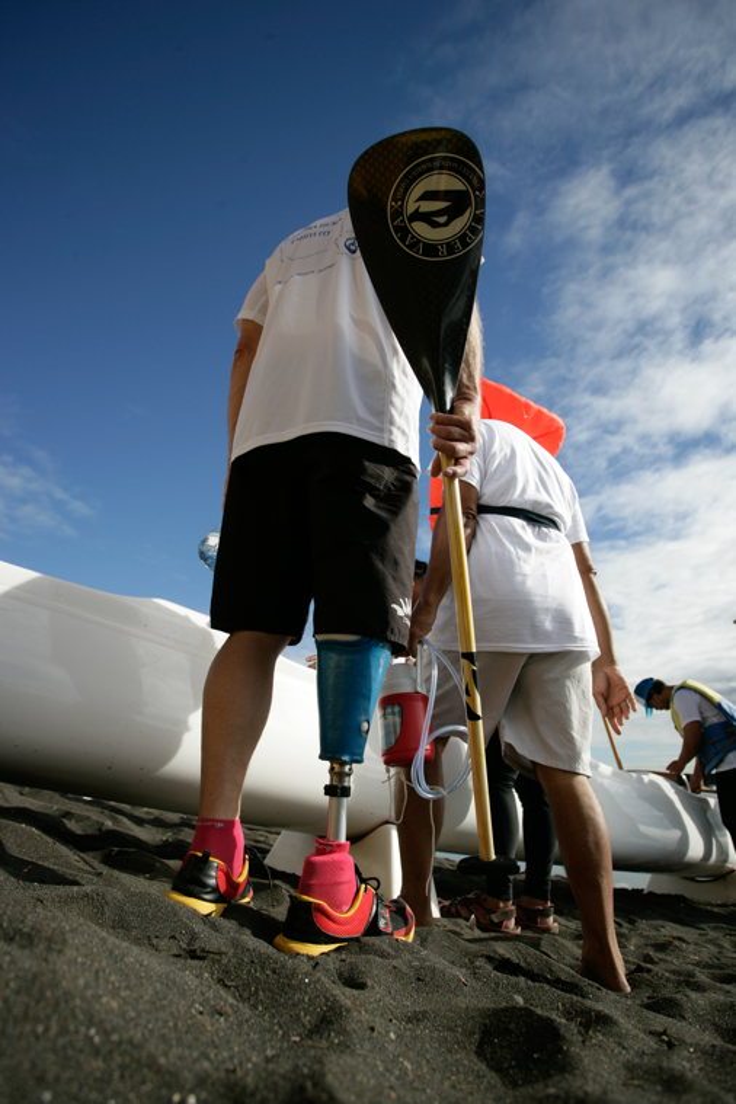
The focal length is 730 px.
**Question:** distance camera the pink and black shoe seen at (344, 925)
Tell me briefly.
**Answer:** That's 111 centimetres.

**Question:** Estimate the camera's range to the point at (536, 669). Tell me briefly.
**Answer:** It's 161 centimetres away.

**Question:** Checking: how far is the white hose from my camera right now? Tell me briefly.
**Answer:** Maybe 160 centimetres.

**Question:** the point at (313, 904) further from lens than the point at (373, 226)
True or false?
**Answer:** false

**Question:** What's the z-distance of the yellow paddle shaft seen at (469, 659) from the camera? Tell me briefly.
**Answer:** I'd say 131 centimetres.

